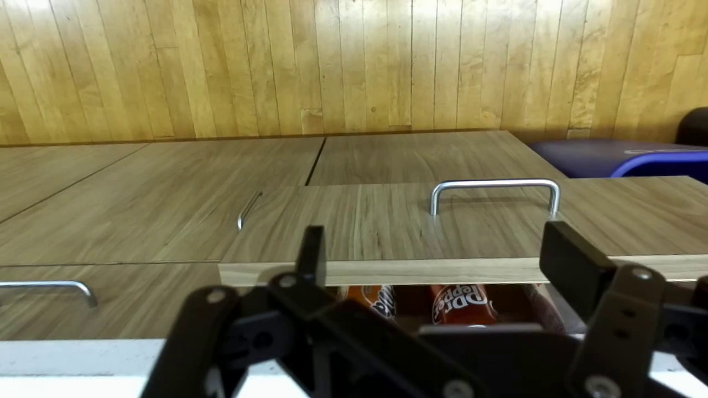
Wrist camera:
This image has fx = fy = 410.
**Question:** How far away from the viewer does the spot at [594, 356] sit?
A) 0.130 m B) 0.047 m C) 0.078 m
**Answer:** C

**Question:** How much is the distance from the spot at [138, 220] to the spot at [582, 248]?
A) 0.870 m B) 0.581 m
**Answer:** B

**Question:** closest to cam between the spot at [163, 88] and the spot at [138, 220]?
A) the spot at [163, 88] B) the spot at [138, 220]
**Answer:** B

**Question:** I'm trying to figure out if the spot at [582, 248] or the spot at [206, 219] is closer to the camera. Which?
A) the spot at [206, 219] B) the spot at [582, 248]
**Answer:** B

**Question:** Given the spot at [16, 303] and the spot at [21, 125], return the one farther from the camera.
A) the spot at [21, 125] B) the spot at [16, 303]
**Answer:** A

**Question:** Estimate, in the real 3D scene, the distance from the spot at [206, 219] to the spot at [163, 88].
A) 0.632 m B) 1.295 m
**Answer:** A

